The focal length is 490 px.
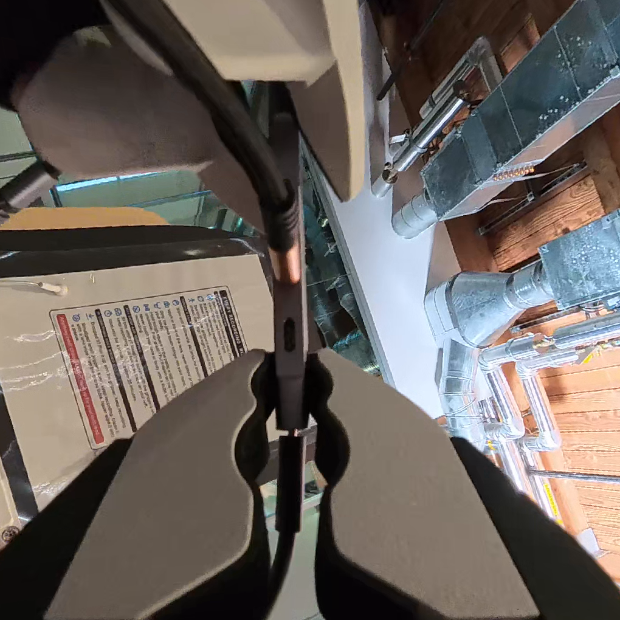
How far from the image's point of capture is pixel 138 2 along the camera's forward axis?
79 mm

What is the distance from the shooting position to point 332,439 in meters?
0.10

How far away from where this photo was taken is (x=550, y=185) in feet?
9.65

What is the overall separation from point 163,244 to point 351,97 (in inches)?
16.35

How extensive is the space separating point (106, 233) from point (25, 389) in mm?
169

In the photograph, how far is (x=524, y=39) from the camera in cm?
298.6

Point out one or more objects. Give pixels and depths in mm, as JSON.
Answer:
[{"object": "slim black hub", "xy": [289, 368], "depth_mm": 120}, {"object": "labelled board", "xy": [69, 368], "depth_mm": 413}]

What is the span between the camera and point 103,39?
12.9 centimetres

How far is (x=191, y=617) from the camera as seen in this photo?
0.198 feet

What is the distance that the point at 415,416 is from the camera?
0.10 m

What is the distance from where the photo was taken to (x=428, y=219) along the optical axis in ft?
10.00

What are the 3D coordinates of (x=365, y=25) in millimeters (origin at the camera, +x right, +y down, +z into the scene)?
(360, -1856, 3647)

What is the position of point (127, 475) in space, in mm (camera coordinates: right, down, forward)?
(-32, 30, 82)
